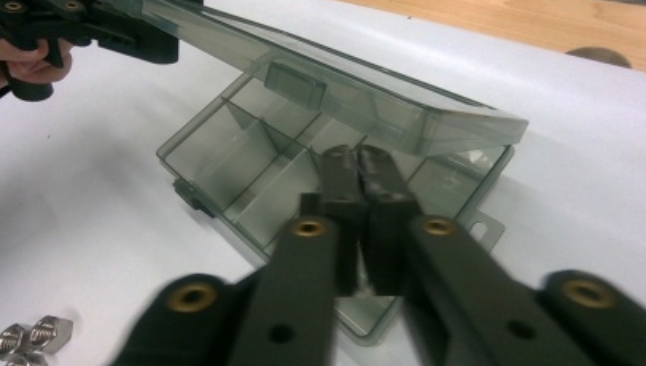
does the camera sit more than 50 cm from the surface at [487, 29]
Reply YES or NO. NO
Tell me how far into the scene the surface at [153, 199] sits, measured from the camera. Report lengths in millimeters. 284 mm
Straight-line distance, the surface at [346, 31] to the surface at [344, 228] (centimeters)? 30.5 cm
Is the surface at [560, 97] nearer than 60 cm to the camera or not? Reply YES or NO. YES
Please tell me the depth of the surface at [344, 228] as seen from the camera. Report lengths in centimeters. 8.5 cm
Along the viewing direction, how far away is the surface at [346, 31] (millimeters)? 342 mm
